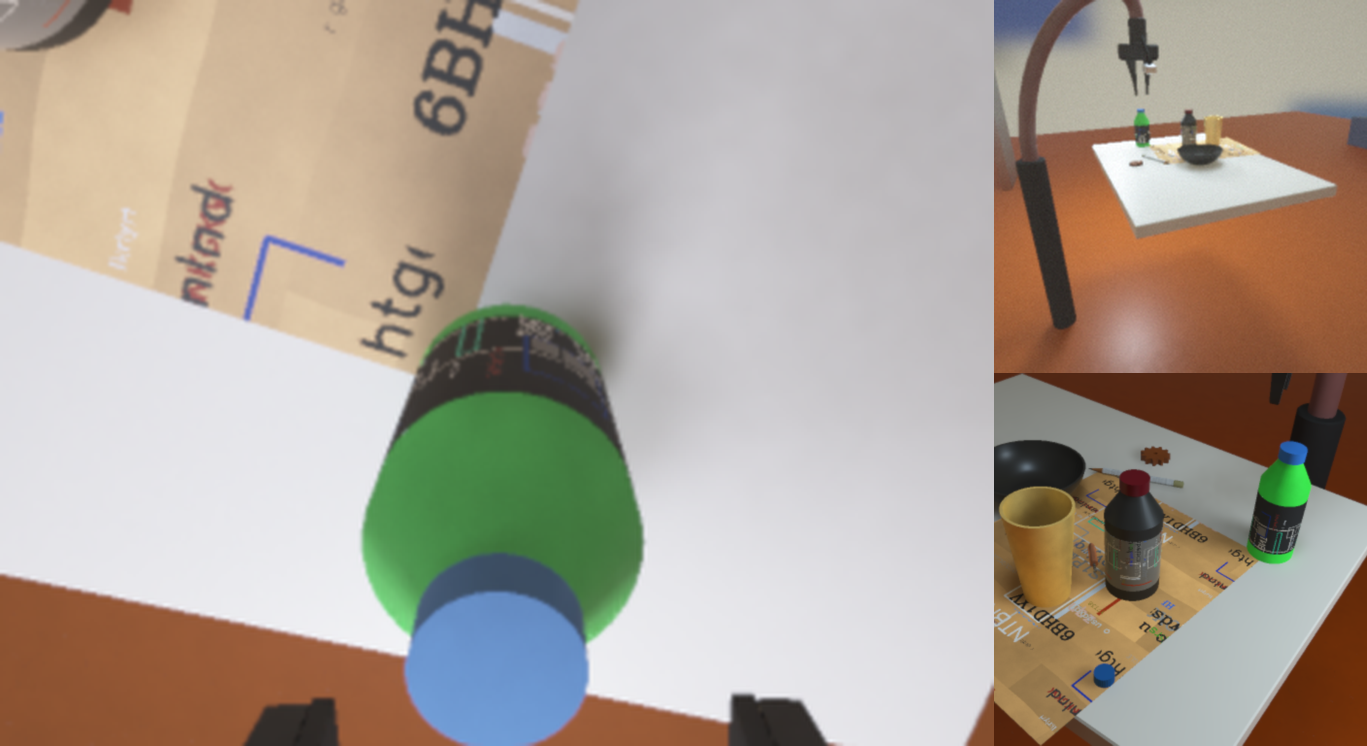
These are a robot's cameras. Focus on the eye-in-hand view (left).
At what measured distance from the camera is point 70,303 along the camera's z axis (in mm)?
282

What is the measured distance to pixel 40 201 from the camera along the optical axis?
27.3cm

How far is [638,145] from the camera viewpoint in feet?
0.868

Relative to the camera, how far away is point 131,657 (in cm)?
108.5

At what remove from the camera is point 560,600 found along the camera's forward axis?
5.94 inches

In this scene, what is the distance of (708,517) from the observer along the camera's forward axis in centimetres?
29.7

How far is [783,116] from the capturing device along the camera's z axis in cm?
26.1
